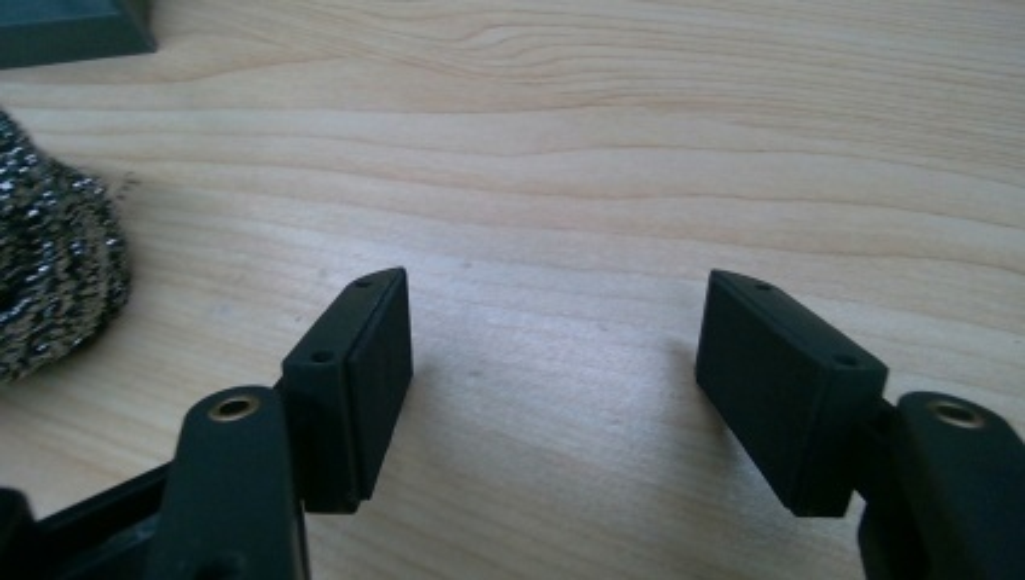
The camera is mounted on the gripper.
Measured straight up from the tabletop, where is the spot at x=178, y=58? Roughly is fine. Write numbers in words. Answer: Zero centimetres.
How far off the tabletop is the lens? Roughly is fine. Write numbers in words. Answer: Ten centimetres.
